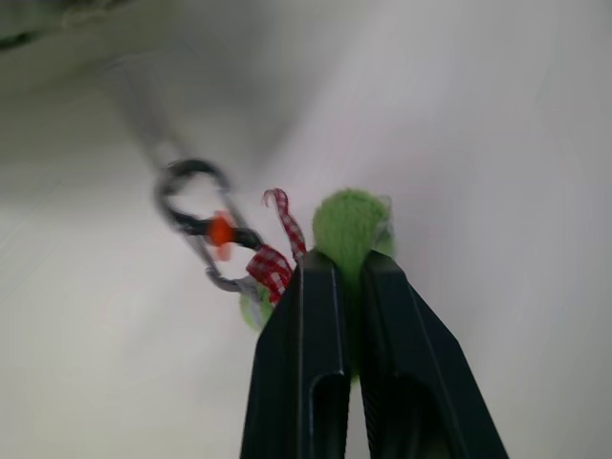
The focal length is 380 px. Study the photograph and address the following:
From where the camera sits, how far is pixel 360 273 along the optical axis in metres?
0.079

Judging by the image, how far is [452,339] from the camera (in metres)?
0.066

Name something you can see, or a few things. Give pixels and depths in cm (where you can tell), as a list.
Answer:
- green plush keychain (353, 225): 8.6 cm
- metal clasp ring (187, 195)

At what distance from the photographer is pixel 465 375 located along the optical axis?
62mm

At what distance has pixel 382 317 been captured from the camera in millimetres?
66

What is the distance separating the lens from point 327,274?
7.6 centimetres

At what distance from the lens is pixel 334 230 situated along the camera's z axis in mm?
86
